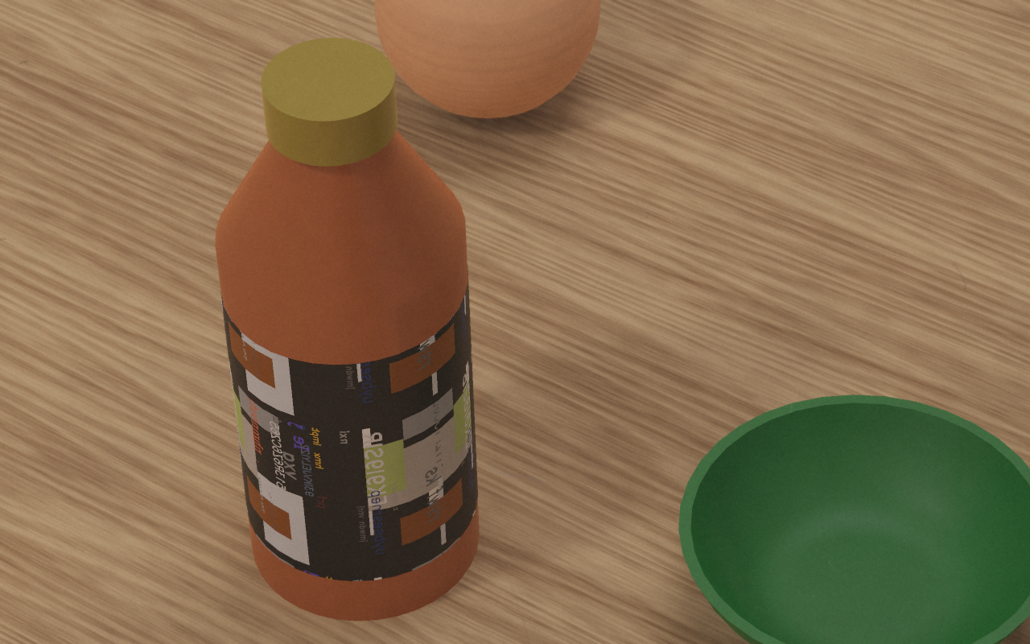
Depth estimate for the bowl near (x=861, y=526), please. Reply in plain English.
Somewhere near 76.4 centimetres.

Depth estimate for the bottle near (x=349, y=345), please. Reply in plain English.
Somewhere near 68.5 centimetres.

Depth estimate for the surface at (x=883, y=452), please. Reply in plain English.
Somewhere near 76.8 centimetres.

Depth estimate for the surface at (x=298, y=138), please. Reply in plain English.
Somewhere near 66.3 centimetres.

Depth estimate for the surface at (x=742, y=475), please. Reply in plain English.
Somewhere near 75.9 centimetres.

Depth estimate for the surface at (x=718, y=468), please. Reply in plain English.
Somewhere near 75.2 centimetres.

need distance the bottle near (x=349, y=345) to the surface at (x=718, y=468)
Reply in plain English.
Roughly 11.6 centimetres in a straight line.

